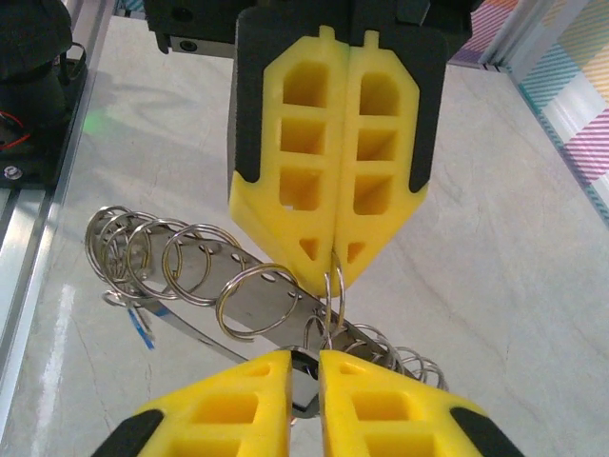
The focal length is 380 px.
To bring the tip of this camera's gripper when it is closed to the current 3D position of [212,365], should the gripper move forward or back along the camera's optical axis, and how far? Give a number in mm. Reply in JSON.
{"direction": "forward", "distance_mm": 225}

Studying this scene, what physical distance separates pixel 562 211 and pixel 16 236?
2.193 ft

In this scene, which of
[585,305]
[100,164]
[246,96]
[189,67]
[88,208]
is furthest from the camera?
[189,67]

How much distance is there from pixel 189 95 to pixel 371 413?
1.613 feet

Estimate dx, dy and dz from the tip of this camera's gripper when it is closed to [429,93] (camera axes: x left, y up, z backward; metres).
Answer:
(-0.031, 0.069, 0.000)

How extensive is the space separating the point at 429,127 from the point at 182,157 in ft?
1.246

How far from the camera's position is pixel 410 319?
384mm

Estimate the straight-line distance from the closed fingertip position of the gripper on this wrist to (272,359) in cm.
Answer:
1.3

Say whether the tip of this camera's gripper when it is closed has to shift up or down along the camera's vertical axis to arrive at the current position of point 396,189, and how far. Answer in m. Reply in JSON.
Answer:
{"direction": "up", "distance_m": 0.045}

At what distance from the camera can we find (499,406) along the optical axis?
1.167 ft

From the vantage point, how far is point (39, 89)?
1.179 ft

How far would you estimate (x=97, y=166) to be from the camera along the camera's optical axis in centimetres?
39.8

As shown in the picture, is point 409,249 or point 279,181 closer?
point 279,181

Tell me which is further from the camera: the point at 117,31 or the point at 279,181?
the point at 117,31

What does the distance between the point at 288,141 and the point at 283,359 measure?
5.1cm

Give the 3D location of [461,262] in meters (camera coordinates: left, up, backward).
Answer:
(-0.190, -0.038, -0.440)

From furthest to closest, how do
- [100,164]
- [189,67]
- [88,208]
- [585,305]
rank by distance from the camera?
[189,67] → [585,305] → [100,164] → [88,208]

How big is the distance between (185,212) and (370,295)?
0.212m

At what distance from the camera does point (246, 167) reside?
8.6cm

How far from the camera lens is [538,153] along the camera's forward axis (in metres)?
0.598

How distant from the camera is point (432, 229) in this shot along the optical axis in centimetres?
45.7

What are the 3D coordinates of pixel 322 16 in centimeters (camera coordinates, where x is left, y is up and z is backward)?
(-0.5, 4.9, -8.6)

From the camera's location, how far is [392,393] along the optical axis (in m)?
0.070

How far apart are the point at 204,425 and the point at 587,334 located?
51.1 cm

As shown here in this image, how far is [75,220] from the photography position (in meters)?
0.359

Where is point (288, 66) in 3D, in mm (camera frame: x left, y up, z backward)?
(3, 37, -84)

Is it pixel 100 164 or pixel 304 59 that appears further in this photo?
pixel 100 164
